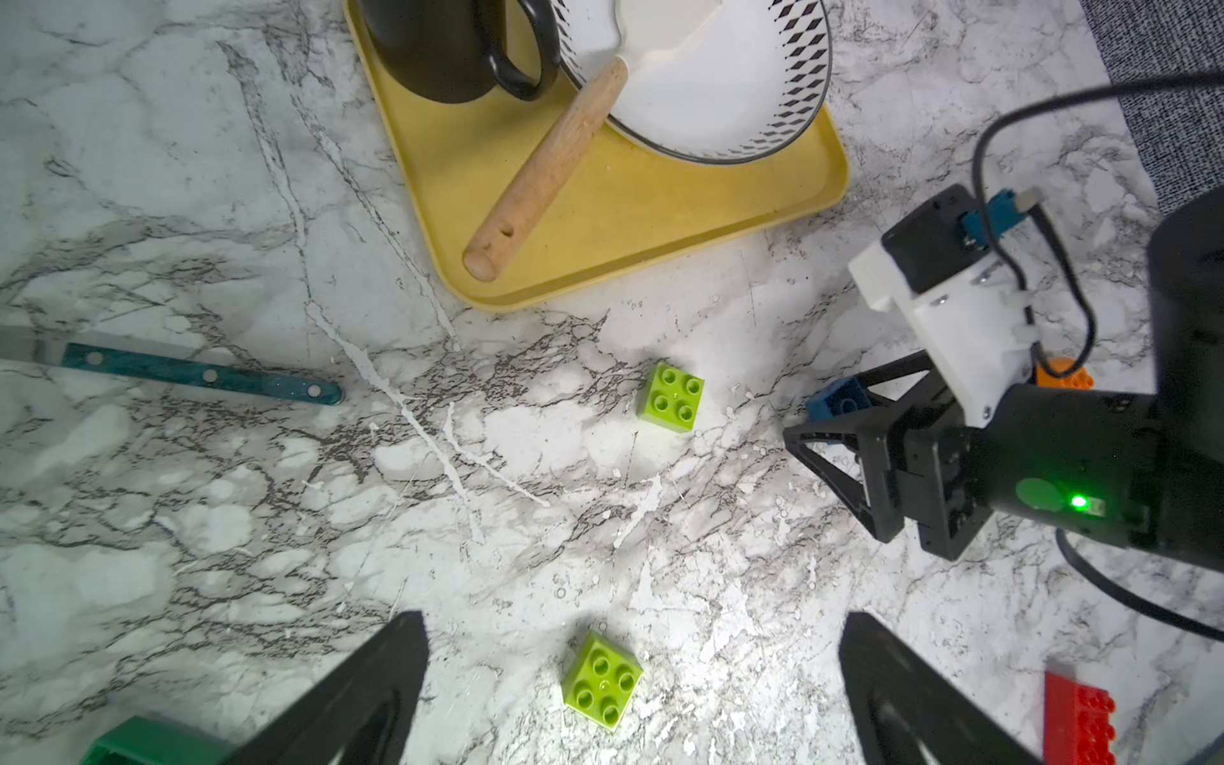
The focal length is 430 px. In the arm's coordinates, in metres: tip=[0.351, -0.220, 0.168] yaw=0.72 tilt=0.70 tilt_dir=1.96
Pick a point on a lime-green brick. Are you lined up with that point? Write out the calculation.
Lime-green brick: pixel (602, 679)
Spot straight below the gripper: (555, 537)
Gap right in the picture ≈ 0.024 m
Gap up in the picture ≈ -0.065 m
Picture right, in the arm's axes = (cos(yaw), sin(yaw)) = (cos(0.72), sin(0.72)) = (0.752, 0.659)
Picture up, in the arm's axes = (-sin(yaw), cos(yaw)) = (-0.659, 0.752)
Move = gap right · picture right + gap up · picture up = 0.024 · (0.752, 0.659) + (-0.065) · (-0.659, 0.752) = (0.061, -0.033) m
New position = tip + move = (0.351, -0.220) + (0.061, -0.033) = (0.412, -0.253) m
Distance to move = √(0.061² + (-0.033)²) = 0.069 m
Lined up (within 0.02 m)? 0.069 ≥ 0.02, so no
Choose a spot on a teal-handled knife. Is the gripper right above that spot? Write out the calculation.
Teal-handled knife: pixel (199, 378)
Spot straight below the gripper: (555, 537)
Gap right in the picture ≈ -0.173 m
Gap up in the picture ≈ 0.077 m
Picture right, in the arm's axes = (cos(yaw), sin(yaw)) = (cos(0.72), sin(0.72)) = (0.752, 0.659)
Picture up, in the arm's axes = (-sin(yaw), cos(yaw)) = (-0.659, 0.752)
Move = gap right · picture right + gap up · picture up = -0.173 · (0.752, 0.659) + 0.077 · (-0.659, 0.752) = (-0.181, -0.056) m
New position = tip + move = (0.351, -0.220) + (-0.181, -0.056) = (0.170, -0.276) m
Distance to move = √((-0.181)² + (-0.056)²) = 0.189 m
Lined up (within 0.02 m)? 0.189 ≥ 0.02, so no
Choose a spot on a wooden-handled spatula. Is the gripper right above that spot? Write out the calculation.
Wooden-handled spatula: pixel (544, 173)
Spot straight below the gripper: (555, 537)
Gap right in the picture ≈ -0.017 m
Gap up in the picture ≈ 0.143 m
Picture right, in the arm's axes = (cos(yaw), sin(yaw)) = (cos(0.72), sin(0.72)) = (0.752, 0.659)
Picture up, in the arm's axes = (-sin(yaw), cos(yaw)) = (-0.659, 0.752)
Move = gap right · picture right + gap up · picture up = -0.017 · (0.752, 0.659) + 0.143 · (-0.659, 0.752) = (-0.107, 0.096) m
New position = tip + move = (0.351, -0.220) + (-0.107, 0.096) = (0.244, -0.124) m
Distance to move = √((-0.107)² + 0.096²) = 0.144 m
Lined up (within 0.02 m)? 0.144 ≥ 0.02, so no
